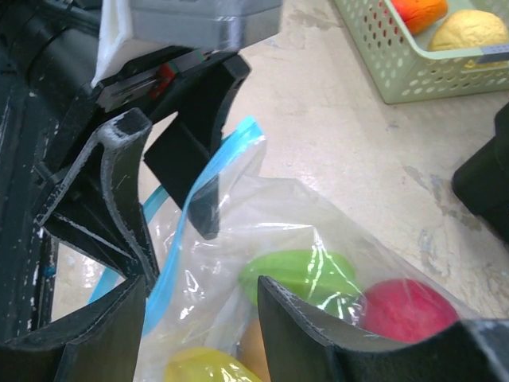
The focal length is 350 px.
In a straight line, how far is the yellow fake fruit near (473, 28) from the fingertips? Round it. about 43 centimeters
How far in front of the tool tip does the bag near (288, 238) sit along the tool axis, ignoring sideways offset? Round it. about 13 centimeters
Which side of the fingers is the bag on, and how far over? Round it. 8 centimeters right
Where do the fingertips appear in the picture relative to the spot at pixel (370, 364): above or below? above
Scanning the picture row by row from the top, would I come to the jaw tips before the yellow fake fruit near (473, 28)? no
